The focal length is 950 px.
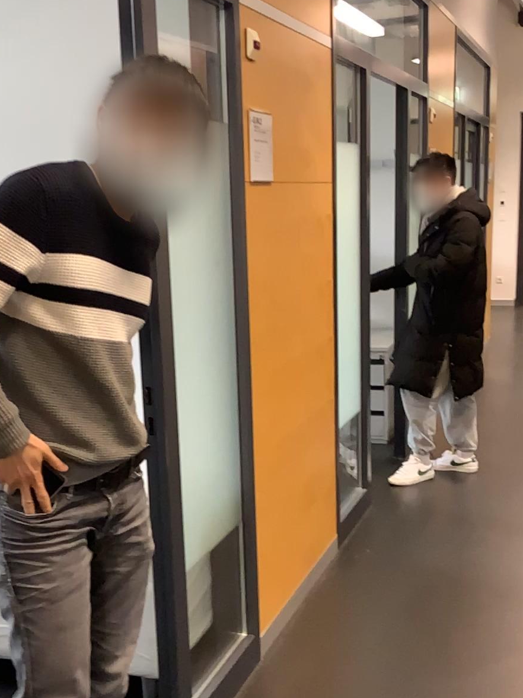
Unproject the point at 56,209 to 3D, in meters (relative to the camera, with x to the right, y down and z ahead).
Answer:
(-0.38, -0.25, 1.73)

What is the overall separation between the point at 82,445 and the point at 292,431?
5.60 feet

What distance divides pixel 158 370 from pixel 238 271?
0.72 m

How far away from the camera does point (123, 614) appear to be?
199 cm

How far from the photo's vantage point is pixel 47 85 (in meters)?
3.60

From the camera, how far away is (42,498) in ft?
5.75

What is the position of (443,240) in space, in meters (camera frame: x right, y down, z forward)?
(0.92, -0.55, 4.89)

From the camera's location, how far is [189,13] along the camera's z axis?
3.07 metres

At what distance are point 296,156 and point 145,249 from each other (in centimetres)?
170

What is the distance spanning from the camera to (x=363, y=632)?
333 centimetres

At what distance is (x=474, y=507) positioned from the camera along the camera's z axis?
462 centimetres

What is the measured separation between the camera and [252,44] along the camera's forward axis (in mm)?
3121

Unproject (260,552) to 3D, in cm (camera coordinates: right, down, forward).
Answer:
(0, 71, 325)

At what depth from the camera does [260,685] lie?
9.77 feet

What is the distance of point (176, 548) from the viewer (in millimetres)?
2464
